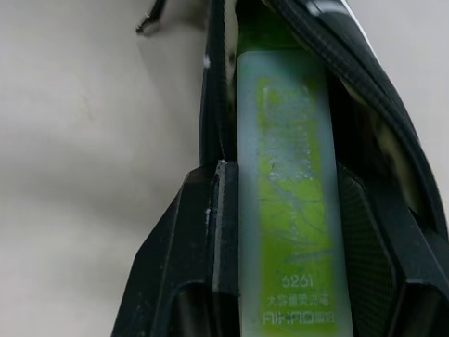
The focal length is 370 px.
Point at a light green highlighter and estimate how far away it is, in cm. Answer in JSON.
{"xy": [290, 188], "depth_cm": 8.1}
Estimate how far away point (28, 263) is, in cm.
11.6
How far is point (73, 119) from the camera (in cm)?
13.3
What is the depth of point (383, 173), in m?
0.085
